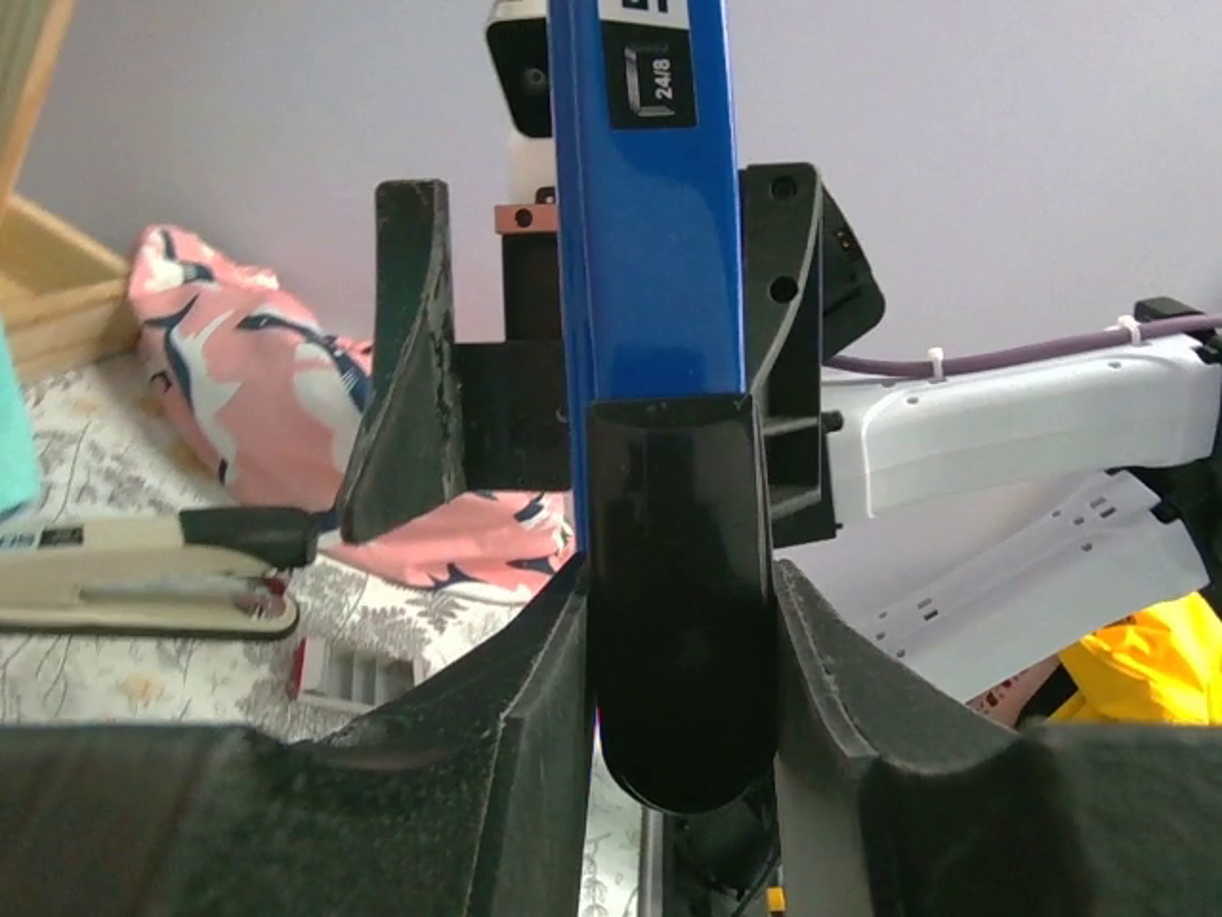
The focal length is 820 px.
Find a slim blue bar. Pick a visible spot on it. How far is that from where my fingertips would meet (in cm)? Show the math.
Where the fingertips would meet: pixel (691, 570), depth ≈ 14.9 cm
Slim blue bar: pixel (650, 247), depth ≈ 12.4 cm
Ahead = object depth − fingertip depth = 12.4 − 14.9 = -2.5 cm
Right of the fingertips ≈ -0.6 cm
Down from the fingertips ≈ -5.2 cm
Straight-line distance = √(ahead² + right² + down²) = √((-2.5)² + (-0.6)² + (-5.2)²) = 5.8 cm
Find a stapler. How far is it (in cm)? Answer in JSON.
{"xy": [178, 574], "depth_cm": 39.4}
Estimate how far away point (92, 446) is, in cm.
47.9
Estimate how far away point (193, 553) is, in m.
0.392
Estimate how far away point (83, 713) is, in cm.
35.4
